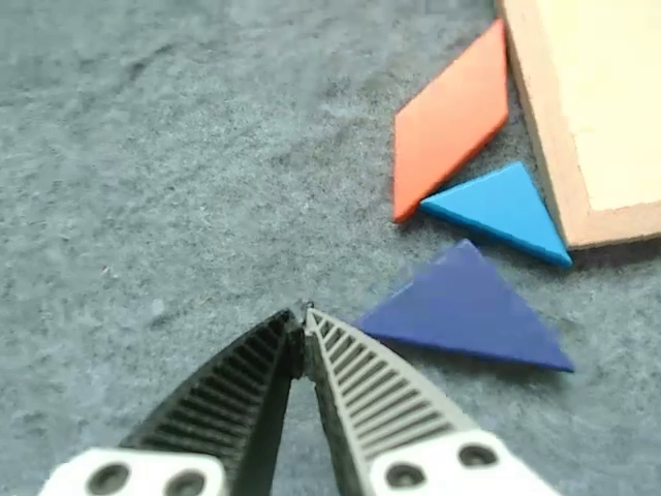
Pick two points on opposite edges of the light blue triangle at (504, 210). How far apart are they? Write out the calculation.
Real span ~ 2.5 cm
Endpoints: (493, 239), (523, 164)
Apparent span = sqrt((523 - 493)**2 + (239 - 164)**2) = 81 px
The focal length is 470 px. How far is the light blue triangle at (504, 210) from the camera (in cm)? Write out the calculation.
Distance from the camera = focal length * real span / apparent span = 470 * 2.5 / 81 = 14.5 cm
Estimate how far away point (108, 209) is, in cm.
17.2
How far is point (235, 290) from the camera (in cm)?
16.0
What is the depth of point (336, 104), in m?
0.166
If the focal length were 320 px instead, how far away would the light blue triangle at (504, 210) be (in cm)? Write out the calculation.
Distance from the camera = focal length * real span / apparent span = 320 * 2.5 / 81 = 9.9 cm
